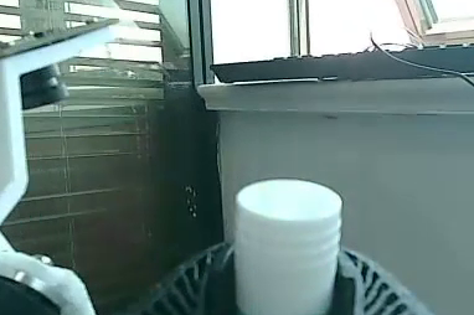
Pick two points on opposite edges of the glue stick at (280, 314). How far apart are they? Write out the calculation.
Physical size ~ 1.8 cm
Edges: (239, 314), (327, 314)
Size in pixels = 327 - 239 = 88 px
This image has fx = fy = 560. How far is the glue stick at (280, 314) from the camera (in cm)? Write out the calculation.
Distance from the camera = focal length * physical size / size in pixels = 560 * 1.8 / 88 = 11.5 cm
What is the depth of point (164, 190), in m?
0.719
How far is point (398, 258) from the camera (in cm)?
55.0
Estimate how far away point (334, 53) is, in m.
0.533
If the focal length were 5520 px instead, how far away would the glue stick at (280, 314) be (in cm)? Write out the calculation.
Distance from the camera = focal length * physical size / size in pixels = 5520 * 1.8 / 88 = 112.9 cm
